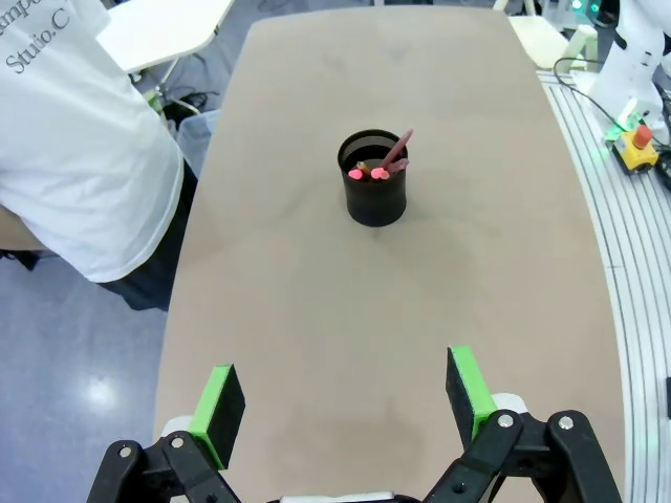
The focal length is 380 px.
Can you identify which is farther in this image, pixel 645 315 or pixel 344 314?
pixel 645 315

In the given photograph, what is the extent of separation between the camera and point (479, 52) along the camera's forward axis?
63.3 cm

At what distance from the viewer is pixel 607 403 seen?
0.363 metres

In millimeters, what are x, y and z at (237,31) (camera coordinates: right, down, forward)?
(-726, -1666, 2351)

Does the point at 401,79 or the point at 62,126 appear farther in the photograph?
the point at 401,79

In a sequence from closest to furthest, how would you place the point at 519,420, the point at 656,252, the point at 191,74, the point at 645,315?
the point at 519,420 → the point at 645,315 → the point at 656,252 → the point at 191,74

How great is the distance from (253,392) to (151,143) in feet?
1.499

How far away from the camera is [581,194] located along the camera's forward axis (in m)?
0.482

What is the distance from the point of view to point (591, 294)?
0.422 m

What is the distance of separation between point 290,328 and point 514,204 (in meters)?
0.347

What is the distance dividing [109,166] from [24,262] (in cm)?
199.3

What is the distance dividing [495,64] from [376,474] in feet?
2.315

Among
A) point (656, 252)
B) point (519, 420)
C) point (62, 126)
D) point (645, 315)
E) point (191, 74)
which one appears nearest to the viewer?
point (519, 420)

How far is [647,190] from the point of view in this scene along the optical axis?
610 millimetres

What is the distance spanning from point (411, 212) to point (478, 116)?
221 mm

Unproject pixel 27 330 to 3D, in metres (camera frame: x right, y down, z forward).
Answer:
(-1.774, 0.396, 1.641)

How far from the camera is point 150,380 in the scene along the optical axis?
144.2cm

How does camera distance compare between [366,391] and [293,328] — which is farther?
[293,328]

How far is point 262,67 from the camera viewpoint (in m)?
0.690

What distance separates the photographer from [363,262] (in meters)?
0.488

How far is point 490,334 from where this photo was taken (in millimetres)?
426

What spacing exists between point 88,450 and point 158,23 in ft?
5.771

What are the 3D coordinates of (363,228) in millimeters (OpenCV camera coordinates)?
(35, -44, 508)
